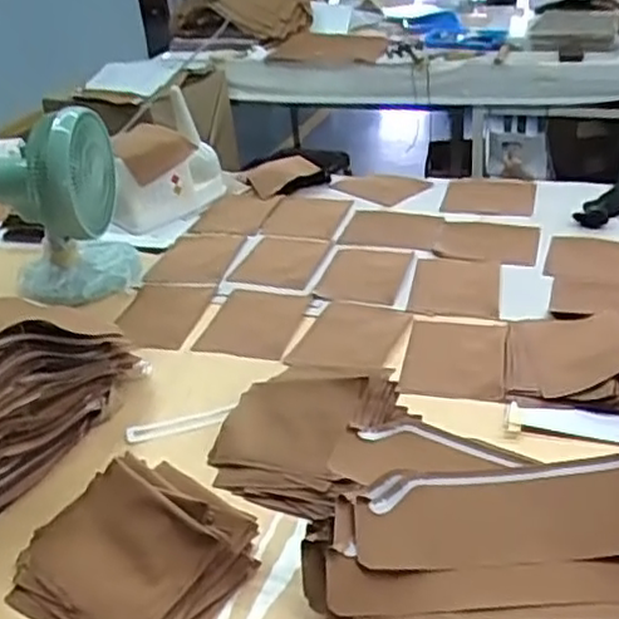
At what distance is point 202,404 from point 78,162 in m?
0.483

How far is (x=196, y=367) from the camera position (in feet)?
3.855

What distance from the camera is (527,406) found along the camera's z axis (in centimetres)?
100.7

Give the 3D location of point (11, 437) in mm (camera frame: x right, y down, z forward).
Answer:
(-357, 154, 937)

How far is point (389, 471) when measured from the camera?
0.808m

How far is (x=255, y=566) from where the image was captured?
31.18 inches

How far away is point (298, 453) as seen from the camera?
3.112ft

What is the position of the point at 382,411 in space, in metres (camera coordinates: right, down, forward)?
(0.090, 0.126, 0.945)

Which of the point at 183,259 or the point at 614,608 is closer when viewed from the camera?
the point at 614,608

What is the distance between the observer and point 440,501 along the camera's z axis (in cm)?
77.1

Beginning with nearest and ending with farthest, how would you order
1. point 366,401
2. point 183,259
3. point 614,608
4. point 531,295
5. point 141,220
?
point 614,608 < point 366,401 < point 531,295 < point 183,259 < point 141,220

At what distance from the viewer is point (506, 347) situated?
111.1 centimetres

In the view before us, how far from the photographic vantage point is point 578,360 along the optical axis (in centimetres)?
107.7

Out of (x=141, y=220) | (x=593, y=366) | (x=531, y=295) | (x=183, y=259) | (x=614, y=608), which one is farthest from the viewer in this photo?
(x=141, y=220)

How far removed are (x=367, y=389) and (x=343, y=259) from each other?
49.6cm

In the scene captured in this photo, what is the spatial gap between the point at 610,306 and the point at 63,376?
81.9cm

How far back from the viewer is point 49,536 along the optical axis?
849 millimetres

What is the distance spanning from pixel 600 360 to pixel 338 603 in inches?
21.58

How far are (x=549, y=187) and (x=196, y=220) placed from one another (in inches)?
29.93

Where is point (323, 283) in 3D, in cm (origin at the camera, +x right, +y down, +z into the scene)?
(2.4, -4.6, 133.0)

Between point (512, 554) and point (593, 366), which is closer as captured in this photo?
point (512, 554)

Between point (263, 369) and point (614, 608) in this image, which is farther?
point (263, 369)

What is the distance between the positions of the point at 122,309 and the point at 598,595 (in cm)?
90.6
